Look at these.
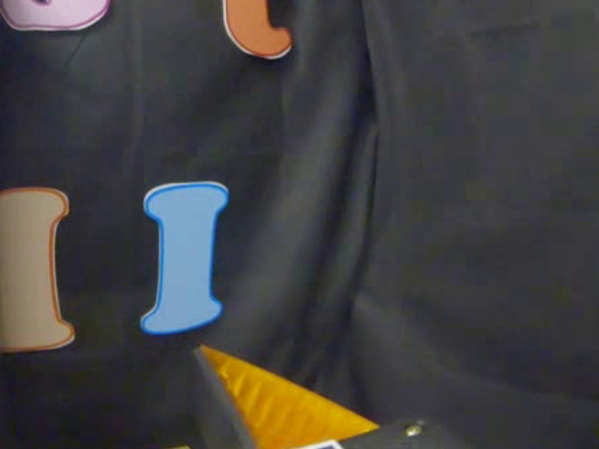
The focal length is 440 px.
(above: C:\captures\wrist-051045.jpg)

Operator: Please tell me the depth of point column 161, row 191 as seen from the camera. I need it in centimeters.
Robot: 68.0
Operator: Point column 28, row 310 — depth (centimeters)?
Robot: 57.3
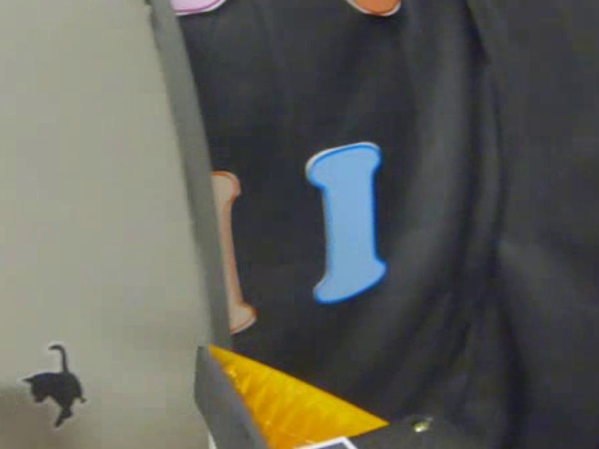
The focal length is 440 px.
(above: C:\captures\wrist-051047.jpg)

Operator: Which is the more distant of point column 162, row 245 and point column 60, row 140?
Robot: point column 162, row 245
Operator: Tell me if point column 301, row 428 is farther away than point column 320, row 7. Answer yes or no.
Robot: no
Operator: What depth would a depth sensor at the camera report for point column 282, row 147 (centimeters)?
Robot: 70.7
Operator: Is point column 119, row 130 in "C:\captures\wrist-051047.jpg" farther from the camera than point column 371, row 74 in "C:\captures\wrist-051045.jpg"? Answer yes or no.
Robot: no
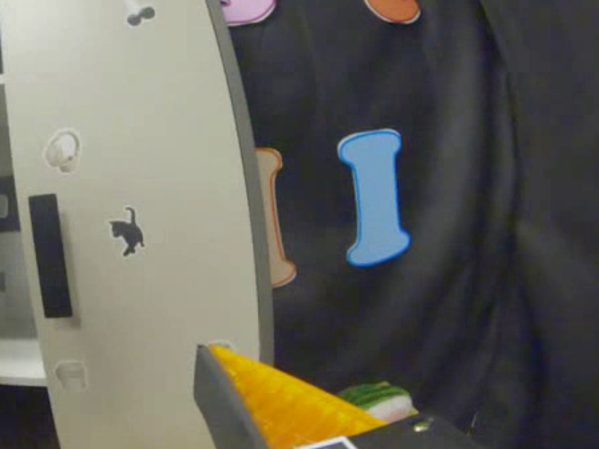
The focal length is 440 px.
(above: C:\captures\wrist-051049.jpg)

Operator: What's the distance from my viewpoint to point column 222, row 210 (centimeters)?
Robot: 48.1
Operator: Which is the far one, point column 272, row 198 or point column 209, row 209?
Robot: point column 272, row 198
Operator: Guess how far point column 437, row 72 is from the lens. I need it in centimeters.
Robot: 94.8
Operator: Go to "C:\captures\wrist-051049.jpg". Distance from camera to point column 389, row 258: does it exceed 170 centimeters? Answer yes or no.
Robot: no
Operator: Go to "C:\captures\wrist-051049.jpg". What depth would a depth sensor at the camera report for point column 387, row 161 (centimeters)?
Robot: 93.3
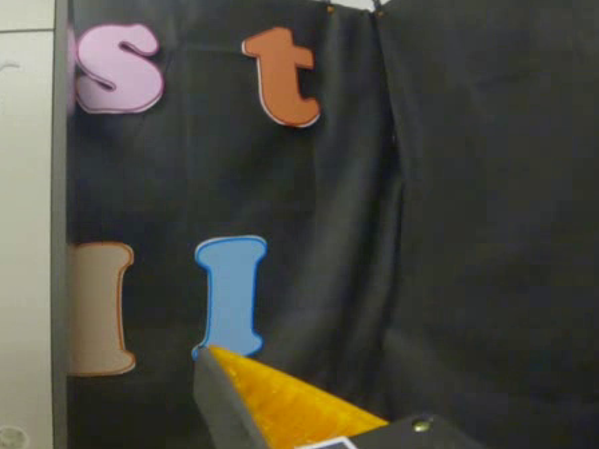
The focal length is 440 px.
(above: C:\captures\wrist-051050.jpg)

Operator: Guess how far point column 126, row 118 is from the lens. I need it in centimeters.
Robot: 76.0
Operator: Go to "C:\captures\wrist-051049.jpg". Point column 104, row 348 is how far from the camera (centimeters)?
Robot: 46.4
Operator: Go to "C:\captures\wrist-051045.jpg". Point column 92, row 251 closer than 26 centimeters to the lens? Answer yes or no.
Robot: no
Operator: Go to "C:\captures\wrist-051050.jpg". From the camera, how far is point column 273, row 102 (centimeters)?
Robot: 93.3
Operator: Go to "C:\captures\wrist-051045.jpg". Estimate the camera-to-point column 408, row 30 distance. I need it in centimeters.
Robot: 87.4
